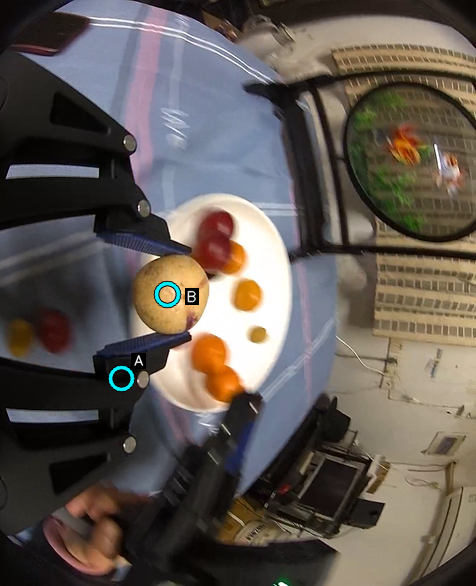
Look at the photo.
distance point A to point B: 0.043 m
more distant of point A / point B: point B
